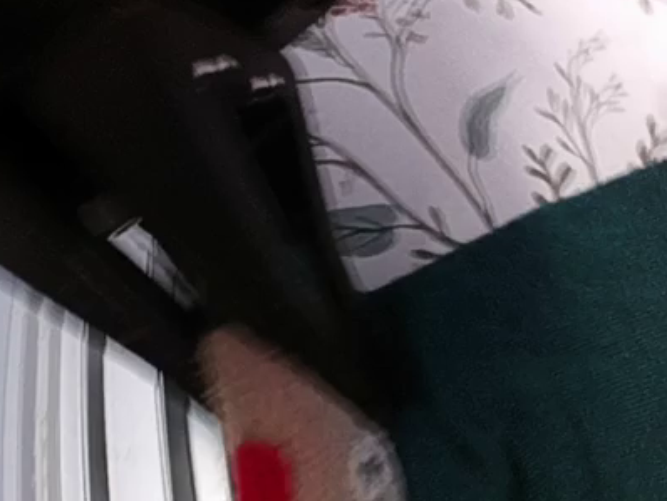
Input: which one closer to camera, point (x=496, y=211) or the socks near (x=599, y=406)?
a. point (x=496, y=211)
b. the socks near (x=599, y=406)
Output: b. the socks near (x=599, y=406)
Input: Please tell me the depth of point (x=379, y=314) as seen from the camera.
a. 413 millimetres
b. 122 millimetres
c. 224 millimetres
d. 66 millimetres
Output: b. 122 millimetres
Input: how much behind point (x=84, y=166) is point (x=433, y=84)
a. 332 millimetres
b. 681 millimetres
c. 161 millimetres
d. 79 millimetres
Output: d. 79 millimetres
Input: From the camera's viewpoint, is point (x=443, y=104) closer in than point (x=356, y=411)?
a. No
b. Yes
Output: a. No
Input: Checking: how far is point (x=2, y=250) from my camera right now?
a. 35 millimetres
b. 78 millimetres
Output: b. 78 millimetres
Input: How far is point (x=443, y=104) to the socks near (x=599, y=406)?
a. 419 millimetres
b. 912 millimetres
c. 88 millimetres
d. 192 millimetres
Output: c. 88 millimetres
